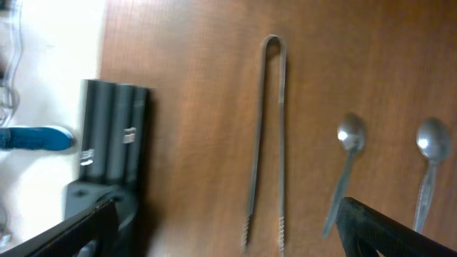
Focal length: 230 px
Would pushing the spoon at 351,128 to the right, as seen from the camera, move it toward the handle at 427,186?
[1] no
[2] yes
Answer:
[2]
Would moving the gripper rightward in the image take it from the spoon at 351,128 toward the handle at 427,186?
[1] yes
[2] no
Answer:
[1]
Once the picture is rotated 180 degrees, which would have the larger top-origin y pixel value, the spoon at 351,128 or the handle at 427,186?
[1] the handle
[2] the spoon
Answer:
[2]
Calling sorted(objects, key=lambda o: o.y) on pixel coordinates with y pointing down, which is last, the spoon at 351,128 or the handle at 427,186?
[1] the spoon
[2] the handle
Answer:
[2]
